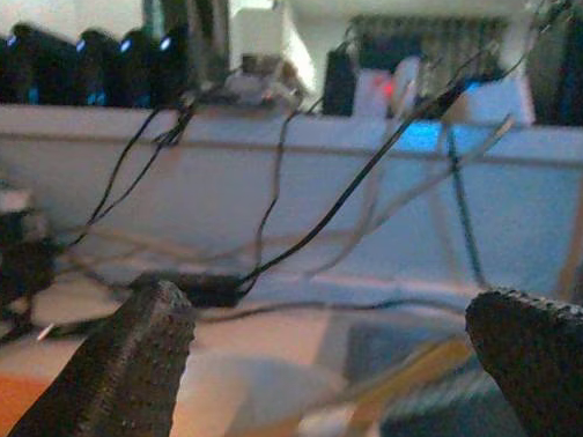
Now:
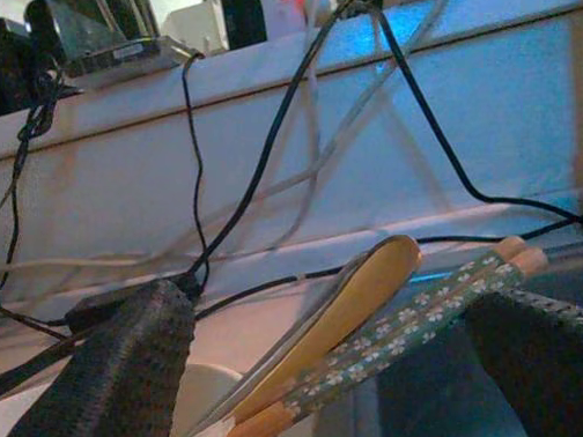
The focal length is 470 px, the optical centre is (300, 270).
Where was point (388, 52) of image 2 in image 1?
[445, 155]
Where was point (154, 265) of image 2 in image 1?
[207, 261]
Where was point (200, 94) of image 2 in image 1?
[293, 140]
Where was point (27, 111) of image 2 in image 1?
[149, 112]
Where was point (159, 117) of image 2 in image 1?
[254, 149]
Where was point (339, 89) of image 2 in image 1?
[400, 169]
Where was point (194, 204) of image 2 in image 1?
[262, 224]
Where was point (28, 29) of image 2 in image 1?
[164, 46]
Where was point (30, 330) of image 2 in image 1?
[91, 285]
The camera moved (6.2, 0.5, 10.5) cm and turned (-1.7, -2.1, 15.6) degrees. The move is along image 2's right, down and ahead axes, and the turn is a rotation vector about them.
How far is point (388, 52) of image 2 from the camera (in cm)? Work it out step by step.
Same point in image 1: (445, 155)
Lens distortion: small
Corrected for the turn = (445, 155) rotated by (1.7, 2.1, -15.6) degrees = (426, 101)
Shift in y = 101 − 52 = 49 px
Pixels from centre = 101 − 270 = -169 px
Depth = (focal length × move down − pixels from centre × move ahead) ÷ shift = (470 × 0.5 − (-169) × 10.5) ÷ 49 = (235 − (-1774.5)) ÷ 49 = 2009.5 ÷ 49 = 41.0 cm
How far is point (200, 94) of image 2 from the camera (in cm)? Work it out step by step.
Same point in image 1: (293, 140)
Lens distortion: small
Corrected for the turn = (293, 140) rotated by (1.7, 2.1, -15.6) degrees = (273, 130)
Shift in x = 273 − 200 = 73 px
Pixels from centre = 273 − 300 = -27 px
Depth = (focal length × move right − pixels from centre × move ahead) ÷ shift = (470 × 6.2 − (-27) × 10.5) ÷ 73 = (2914 − (-283.5)) ÷ 73 = 3197.5 ÷ 73 = 43.8 cm
